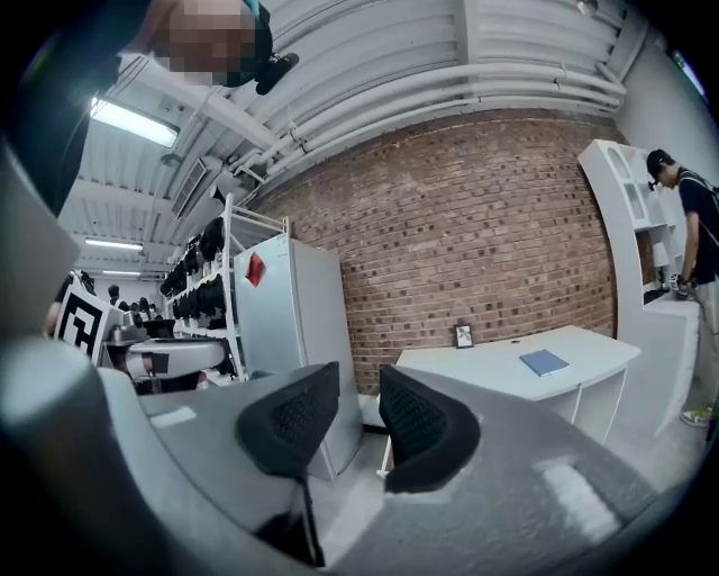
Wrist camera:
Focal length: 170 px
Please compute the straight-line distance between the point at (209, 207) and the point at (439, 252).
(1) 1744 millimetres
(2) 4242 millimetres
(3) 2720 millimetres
(3) 2720 millimetres
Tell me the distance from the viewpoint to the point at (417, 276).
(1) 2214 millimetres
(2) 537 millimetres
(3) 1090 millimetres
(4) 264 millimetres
(3) 1090 millimetres
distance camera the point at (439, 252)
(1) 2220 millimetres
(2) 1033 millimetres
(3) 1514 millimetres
(2) 1033 millimetres
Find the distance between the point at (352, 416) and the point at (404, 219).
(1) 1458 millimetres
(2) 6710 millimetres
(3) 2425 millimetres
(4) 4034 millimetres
(1) 1458 millimetres
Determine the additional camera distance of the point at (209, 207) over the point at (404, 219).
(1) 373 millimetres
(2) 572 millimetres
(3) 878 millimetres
(2) 572 millimetres
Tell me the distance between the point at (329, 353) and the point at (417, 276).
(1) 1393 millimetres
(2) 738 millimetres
(2) 738 millimetres
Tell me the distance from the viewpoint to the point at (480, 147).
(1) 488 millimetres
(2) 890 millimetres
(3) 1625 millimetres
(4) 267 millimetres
(2) 890 millimetres
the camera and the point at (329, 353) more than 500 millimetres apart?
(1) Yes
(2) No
(1) Yes
